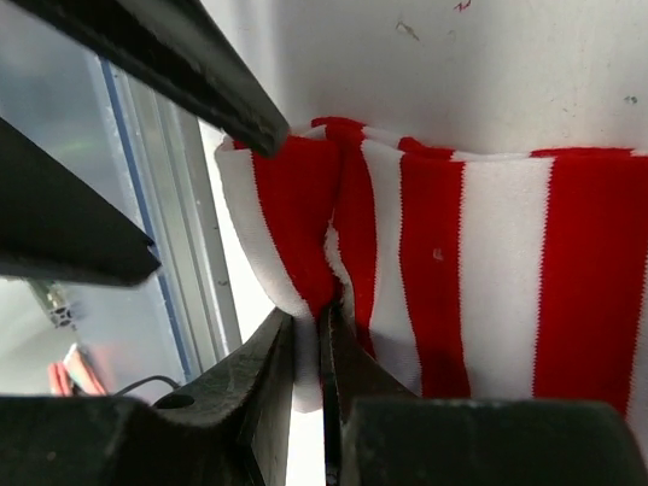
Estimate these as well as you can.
Query: Find the real distance, not the image one, between the surface at x=307, y=222 and the surface at x=454, y=72.
(A) 2.3 cm (B) 11.0 cm (C) 5.1 cm
Result: C
Query: what is distance of the surface at x=454, y=72 to the camera
(A) 20.1 cm (B) 82.5 cm (C) 9.9 cm (D) 40.7 cm
Result: C
Query: Pick the farther one: the surface at x=435, y=28 or the surface at x=307, y=222.
(A) the surface at x=435, y=28 (B) the surface at x=307, y=222
Result: B
Query: The surface at x=641, y=238 or the surface at x=426, y=340: which one is nearer the camera?
(A) the surface at x=641, y=238 (B) the surface at x=426, y=340
Result: A
Query: Next, the distance between the surface at x=556, y=346 and the surface at x=426, y=340.
(A) 3.0 cm (B) 6.1 cm
Result: A
Query: What's the camera's distance to the surface at x=556, y=346?
(A) 5.4 cm (B) 8.6 cm
Result: B
Query: How far away does the surface at x=3, y=195 sit from the point where this was shot?
(A) 4.4 cm (B) 8.8 cm
Result: B
Query: How far is the surface at x=3, y=195 to the surface at x=435, y=28?
(A) 4.3 cm (B) 9.1 cm (C) 2.0 cm (D) 1.0 cm
Result: B
